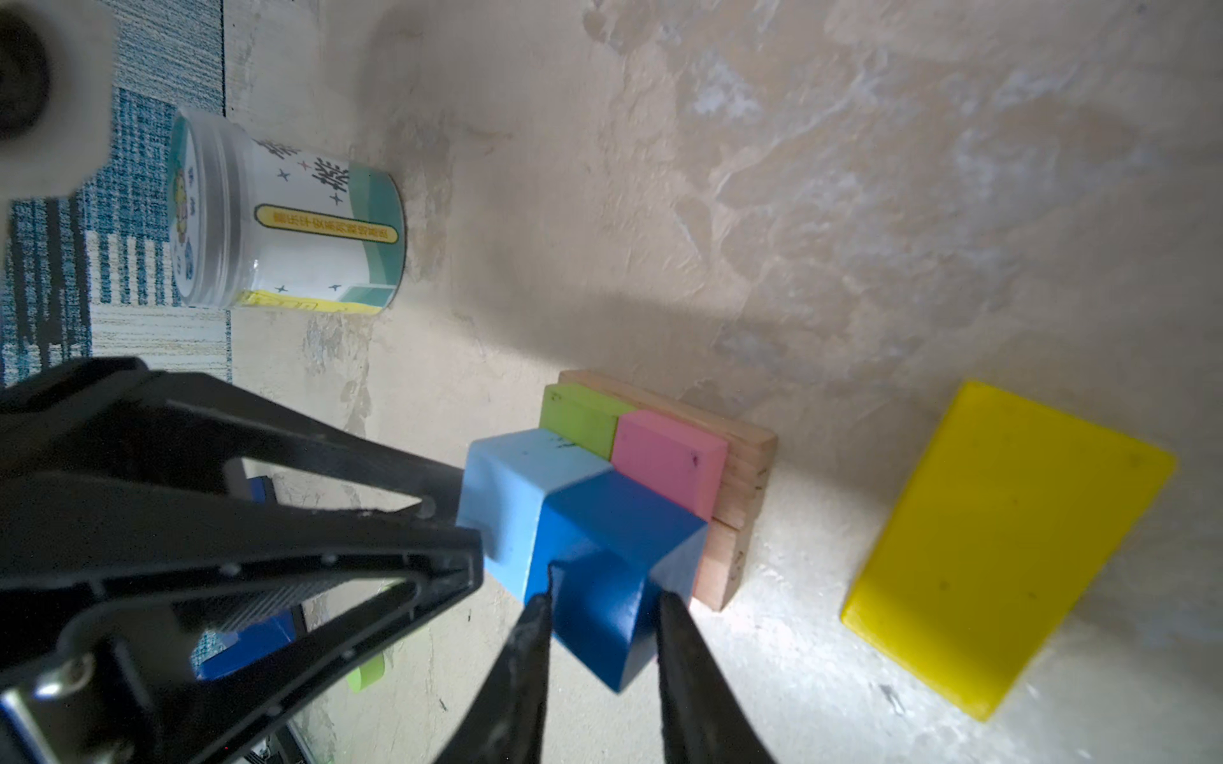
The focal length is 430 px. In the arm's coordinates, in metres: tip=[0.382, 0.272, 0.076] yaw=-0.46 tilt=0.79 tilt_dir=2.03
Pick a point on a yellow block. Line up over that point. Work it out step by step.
Yellow block: pixel (1029, 489)
Where the gripper would land: (600, 622)
Offset right in the picture: about 0.072 m
Offset up in the picture: about 0.030 m
Picture right, in the arm's axes = (cos(yaw), sin(yaw)) = (cos(-0.46), sin(-0.46)) = (0.896, -0.444)
Picture up, in the arm's axes = (-sin(yaw), cos(yaw)) = (0.444, 0.896)
Move = offset right * picture right + offset up * picture up = 0.072 * (0.896, -0.444) + 0.030 * (0.444, 0.896) = (0.078, -0.005) m
Target = tip + move = (0.382, 0.272) + (0.078, -0.005) = (0.460, 0.267) m
Distance to move = sqrt(0.078^2 + (-0.005)^2) = 0.078 m
Lined up already (within 0.02 m)? 0.078 >= 0.02, so no
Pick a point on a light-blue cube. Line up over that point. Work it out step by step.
Light-blue cube: pixel (520, 465)
Where the gripper would land: (600, 622)
Offset right in the picture: about -0.028 m
Offset up in the picture: about 0.029 m
Picture right, in the arm's axes = (cos(yaw), sin(yaw)) = (cos(-0.46), sin(-0.46)) = (0.896, -0.444)
Picture up, in the arm's axes = (-sin(yaw), cos(yaw)) = (0.444, 0.896)
Move = offset right * picture right + offset up * picture up = -0.028 * (0.896, -0.444) + 0.029 * (0.444, 0.896) = (-0.012, 0.038) m
Target = tip + move = (0.382, 0.272) + (-0.012, 0.038) = (0.370, 0.310) m
Distance to move = sqrt((-0.012)^2 + 0.038^2) = 0.040 m
Lined up already (within 0.02 m)? 0.040 >= 0.02, so no
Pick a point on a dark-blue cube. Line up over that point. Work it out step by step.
Dark-blue cube: pixel (622, 542)
Where the gripper would land: (600, 622)
Offset right in the picture: about 0.005 m
Offset up in the picture: about 0.018 m
Picture right, in the arm's axes = (cos(yaw), sin(yaw)) = (cos(-0.46), sin(-0.46)) = (0.896, -0.444)
Picture up, in the arm's axes = (-sin(yaw), cos(yaw)) = (0.444, 0.896)
Move = offset right * picture right + offset up * picture up = 0.005 * (0.896, -0.444) + 0.018 * (0.444, 0.896) = (0.012, 0.014) m
Target = tip + move = (0.382, 0.272) + (0.012, 0.014) = (0.394, 0.286) m
Distance to move = sqrt(0.012^2 + 0.014^2) = 0.018 m
Lined up already (within 0.02 m)? 0.018 < 0.02, so yes
